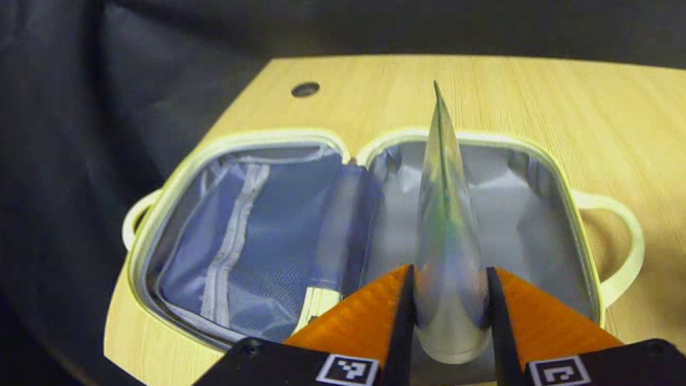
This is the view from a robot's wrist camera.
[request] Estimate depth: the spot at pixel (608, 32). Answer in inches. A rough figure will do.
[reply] about 16 in
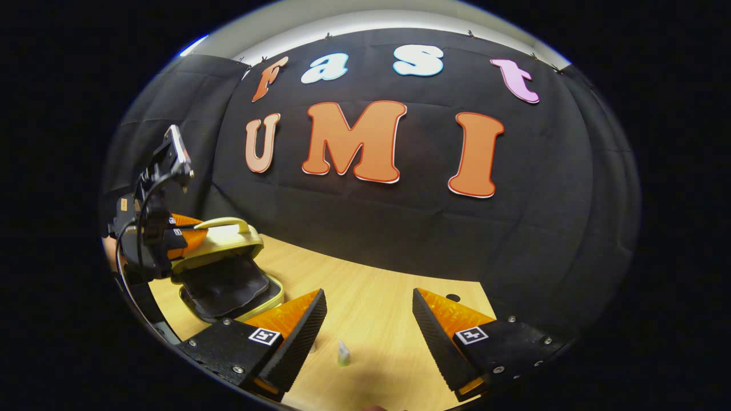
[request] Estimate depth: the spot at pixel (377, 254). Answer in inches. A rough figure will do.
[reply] about 26 in
